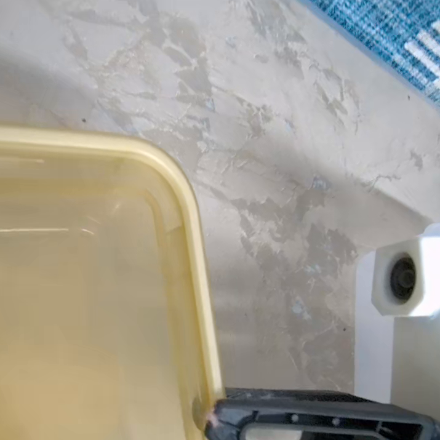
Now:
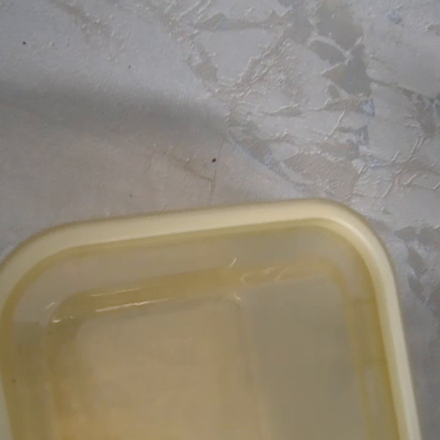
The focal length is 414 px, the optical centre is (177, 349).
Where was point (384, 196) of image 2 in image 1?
[222, 172]
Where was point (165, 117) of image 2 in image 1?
[42, 78]
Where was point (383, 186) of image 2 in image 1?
[221, 165]
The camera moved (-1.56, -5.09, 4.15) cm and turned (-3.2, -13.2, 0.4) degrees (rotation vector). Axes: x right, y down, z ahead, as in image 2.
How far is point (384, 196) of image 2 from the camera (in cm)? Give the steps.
Same point in image 1: (222, 172)
Lens distortion: small, but non-square pixels can throw off triangulation
Estimated depth ≈ 20.8 cm
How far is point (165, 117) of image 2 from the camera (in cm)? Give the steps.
Same point in image 1: (42, 78)
Lens distortion: small, but non-square pixels can throw off triangulation
Estimated depth ≈ 17.4 cm
